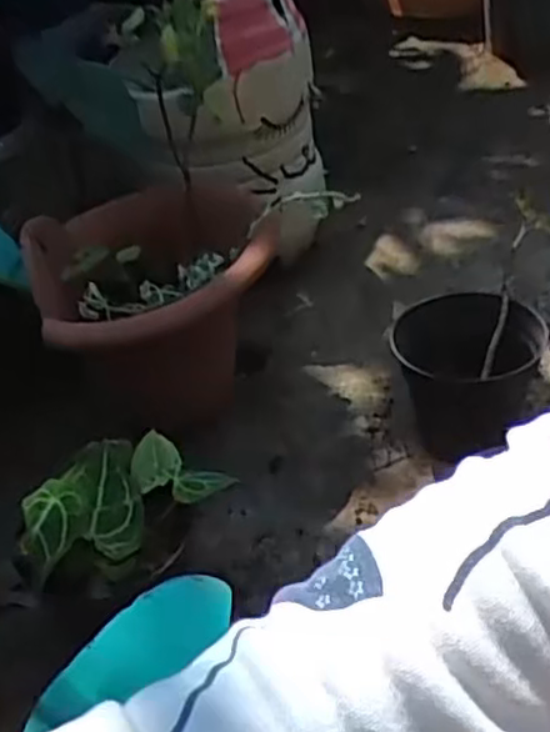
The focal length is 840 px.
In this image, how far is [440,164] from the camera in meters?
1.438

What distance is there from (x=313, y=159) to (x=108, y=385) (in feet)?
1.299

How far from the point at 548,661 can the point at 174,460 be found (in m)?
0.513

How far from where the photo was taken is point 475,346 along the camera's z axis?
82.7 centimetres

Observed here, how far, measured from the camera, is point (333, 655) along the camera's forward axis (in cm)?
21.7

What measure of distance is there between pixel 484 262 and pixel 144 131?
1.561 ft

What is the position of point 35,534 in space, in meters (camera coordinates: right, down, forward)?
(-0.173, 0.122, 0.609)

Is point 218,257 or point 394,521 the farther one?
point 218,257

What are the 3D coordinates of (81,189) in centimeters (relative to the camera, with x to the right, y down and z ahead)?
(-22.9, -20.9, 102.8)

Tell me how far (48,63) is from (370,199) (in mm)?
508

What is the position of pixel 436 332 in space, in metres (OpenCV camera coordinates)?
(0.162, -0.033, 0.833)

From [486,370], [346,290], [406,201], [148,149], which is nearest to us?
[486,370]

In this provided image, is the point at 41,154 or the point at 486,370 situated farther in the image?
the point at 41,154

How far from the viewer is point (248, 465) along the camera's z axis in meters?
0.849

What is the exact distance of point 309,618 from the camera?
227mm

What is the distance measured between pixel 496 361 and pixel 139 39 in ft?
1.449

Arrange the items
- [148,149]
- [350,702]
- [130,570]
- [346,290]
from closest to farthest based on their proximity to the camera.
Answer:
[350,702]
[130,570]
[148,149]
[346,290]

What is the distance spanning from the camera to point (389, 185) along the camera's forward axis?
133.4 centimetres

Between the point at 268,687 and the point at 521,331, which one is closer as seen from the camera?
the point at 268,687

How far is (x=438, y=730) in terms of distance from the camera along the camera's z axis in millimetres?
210

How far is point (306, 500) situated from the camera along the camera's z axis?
31.98 inches

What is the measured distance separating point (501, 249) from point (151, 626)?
93.6 centimetres

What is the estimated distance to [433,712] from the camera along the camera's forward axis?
0.209m
